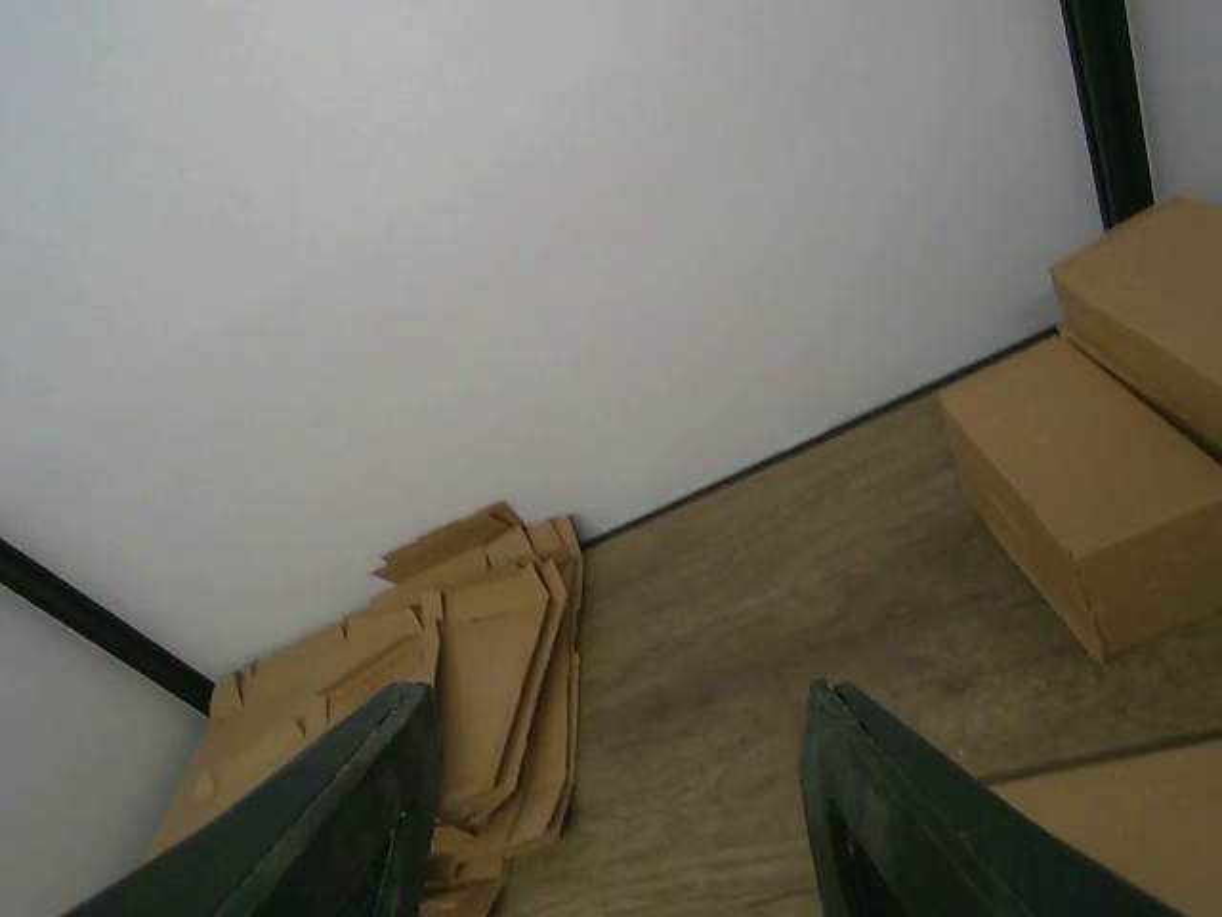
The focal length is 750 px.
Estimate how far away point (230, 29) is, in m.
0.56
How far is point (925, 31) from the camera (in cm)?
56.9
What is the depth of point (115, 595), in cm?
93.7
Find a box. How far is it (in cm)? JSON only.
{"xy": [1100, 501], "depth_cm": 42.2}
